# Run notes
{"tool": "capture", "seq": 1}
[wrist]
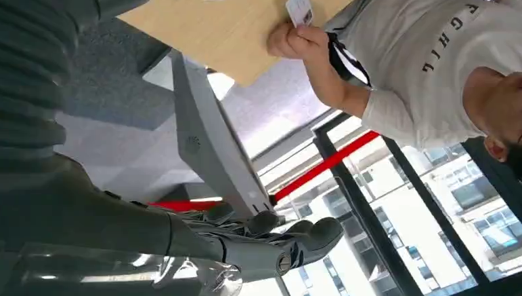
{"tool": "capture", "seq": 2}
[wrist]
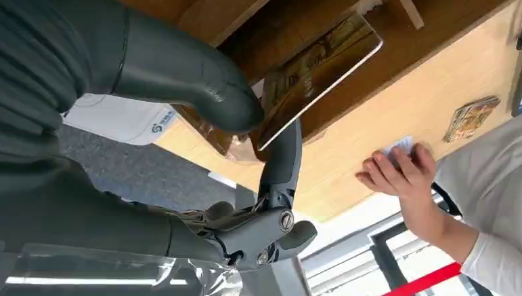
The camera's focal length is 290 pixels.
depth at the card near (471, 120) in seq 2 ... 45.4cm
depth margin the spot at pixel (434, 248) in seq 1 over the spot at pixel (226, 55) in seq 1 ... 244.4cm
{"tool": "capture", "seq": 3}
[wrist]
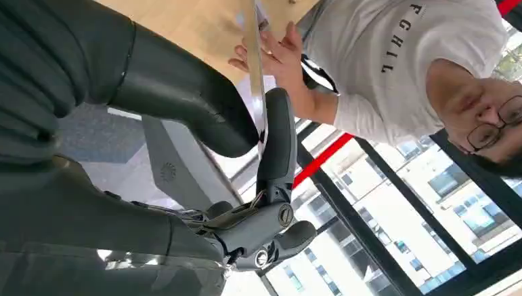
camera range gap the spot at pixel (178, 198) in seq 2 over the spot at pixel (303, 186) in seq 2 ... 128.0cm
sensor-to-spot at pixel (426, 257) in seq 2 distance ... 324.6cm
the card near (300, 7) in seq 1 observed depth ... 54.1cm
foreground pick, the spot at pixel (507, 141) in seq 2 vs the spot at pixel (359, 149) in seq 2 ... The spot at pixel (359, 149) in seq 2
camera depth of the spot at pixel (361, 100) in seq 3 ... 84.6cm
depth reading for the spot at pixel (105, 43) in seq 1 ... 131.1cm
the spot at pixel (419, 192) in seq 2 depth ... 51.1cm
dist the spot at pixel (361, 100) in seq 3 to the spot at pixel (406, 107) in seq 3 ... 12.2cm
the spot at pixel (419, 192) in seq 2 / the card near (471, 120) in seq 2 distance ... 14.5cm
